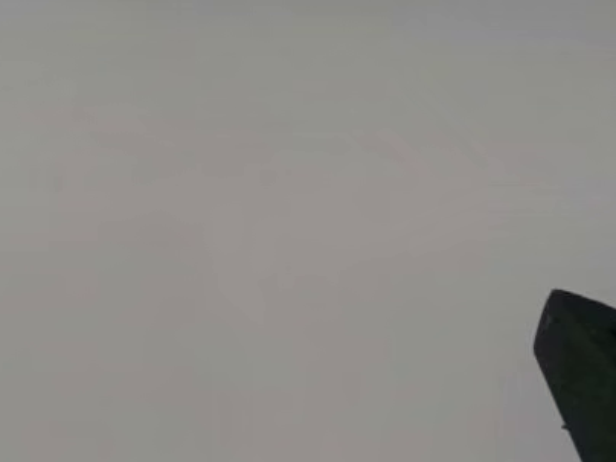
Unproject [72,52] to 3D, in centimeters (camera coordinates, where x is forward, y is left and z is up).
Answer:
(35.5, 8.6, 6.5)

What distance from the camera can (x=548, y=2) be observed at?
38.9cm

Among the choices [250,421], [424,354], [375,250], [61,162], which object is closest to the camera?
[250,421]

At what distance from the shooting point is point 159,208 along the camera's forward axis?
11.30 inches

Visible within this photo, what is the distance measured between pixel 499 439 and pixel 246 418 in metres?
0.056

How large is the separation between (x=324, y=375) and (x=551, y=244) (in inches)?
3.10

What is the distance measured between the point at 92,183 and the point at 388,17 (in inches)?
5.43

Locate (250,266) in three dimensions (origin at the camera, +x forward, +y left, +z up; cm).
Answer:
(27.0, 1.6, -1.0)

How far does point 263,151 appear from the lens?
1.019 ft

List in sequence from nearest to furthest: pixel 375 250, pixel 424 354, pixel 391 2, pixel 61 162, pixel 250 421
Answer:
pixel 250 421 → pixel 424 354 → pixel 375 250 → pixel 61 162 → pixel 391 2

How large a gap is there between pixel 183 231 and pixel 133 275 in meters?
0.023

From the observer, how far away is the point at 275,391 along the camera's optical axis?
23.6 centimetres

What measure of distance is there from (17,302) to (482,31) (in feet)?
0.651

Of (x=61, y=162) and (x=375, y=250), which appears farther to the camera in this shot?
(x=61, y=162)

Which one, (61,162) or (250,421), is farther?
(61,162)

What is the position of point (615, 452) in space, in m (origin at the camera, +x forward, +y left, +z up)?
(0.112, -0.032, -0.024)

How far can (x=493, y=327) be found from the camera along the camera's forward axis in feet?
0.844

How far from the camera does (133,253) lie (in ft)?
0.889

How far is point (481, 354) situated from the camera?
0.249 meters

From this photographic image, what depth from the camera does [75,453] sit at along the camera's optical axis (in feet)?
0.710

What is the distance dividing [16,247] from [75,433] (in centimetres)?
7.1

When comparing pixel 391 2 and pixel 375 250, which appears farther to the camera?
pixel 391 2

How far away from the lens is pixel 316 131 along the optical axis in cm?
32.0
